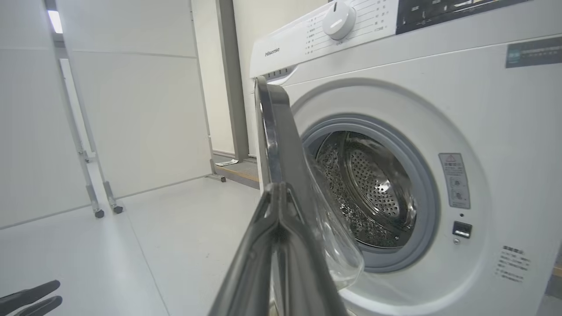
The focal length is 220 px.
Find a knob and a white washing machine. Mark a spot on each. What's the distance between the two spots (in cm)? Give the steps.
Knob: pixel (338, 22), depth: about 38.1 cm
White washing machine: pixel (424, 95), depth: about 30.6 cm
Gap in the image plane: about 18.3 cm
Depth gap = 38.1 - 30.6 = 7.5 cm
Distance = sqrt(gap in the image plane^2 + depth gap^2) = sqrt(18.3^2 + 7.5^2) = 19.8 cm
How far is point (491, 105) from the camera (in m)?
0.252
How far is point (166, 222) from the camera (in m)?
1.426
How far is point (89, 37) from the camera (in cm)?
139.1
